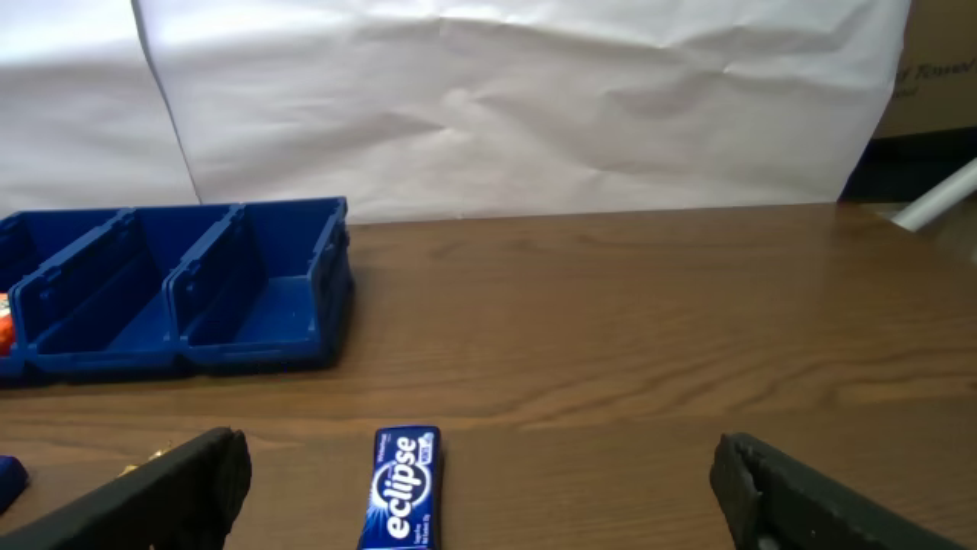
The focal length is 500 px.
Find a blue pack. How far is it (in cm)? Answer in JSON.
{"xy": [402, 526], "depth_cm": 24.0}
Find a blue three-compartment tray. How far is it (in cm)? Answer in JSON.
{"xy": [110, 298], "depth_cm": 41.6}
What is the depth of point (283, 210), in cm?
46.3
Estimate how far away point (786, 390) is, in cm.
35.4
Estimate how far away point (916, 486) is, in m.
0.283
